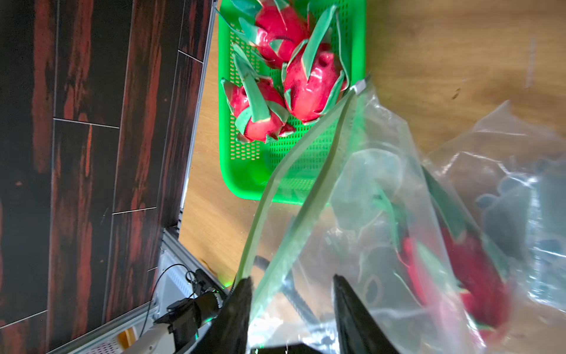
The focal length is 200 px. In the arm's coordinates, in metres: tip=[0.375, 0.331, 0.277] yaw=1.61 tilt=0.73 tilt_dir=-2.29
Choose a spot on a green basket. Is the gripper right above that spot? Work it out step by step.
Green basket: pixel (245, 172)
Where the gripper would land: (377, 211)
Offset right in the picture ≈ -0.235 m
Offset up in the picture ≈ 0.059 m
Picture right, in the arm's axes = (cos(yaw), sin(yaw)) = (cos(1.61), sin(1.61)) = (-0.039, 0.999)
Picture up, in the arm's axes = (-sin(yaw), cos(yaw)) = (-0.999, -0.039)
Move = offset right × picture right + offset up × picture up = -0.235 × (-0.039, 0.999) + 0.059 × (-0.999, -0.039) = (-0.050, -0.237) m
Goal = tip + move = (0.375, 0.331) + (-0.050, -0.237) = (0.325, 0.094) m
Distance to move = √((-0.050)² + (-0.237)²) = 0.242 m
Lined up (within 0.02 m)? 0.242 ≥ 0.02, so no
